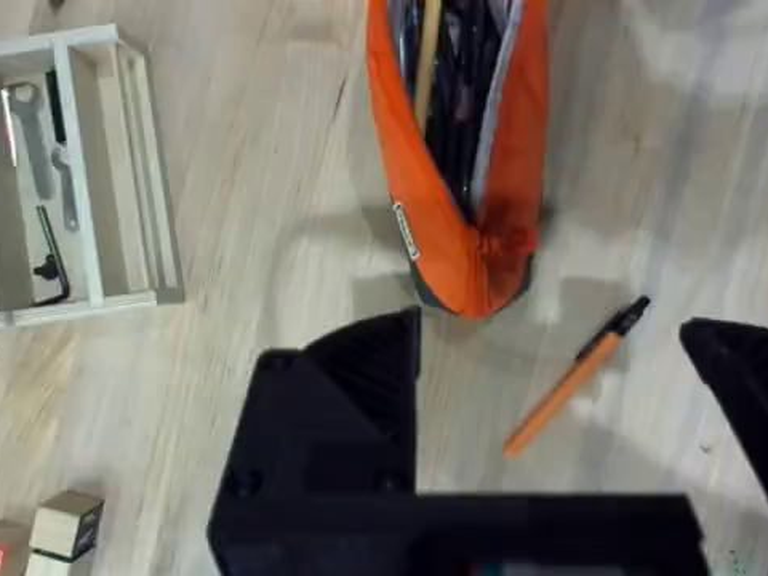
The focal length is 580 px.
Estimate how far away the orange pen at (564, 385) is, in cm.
40.8
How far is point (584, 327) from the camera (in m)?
0.412
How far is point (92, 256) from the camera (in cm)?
37.9
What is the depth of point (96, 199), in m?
0.387
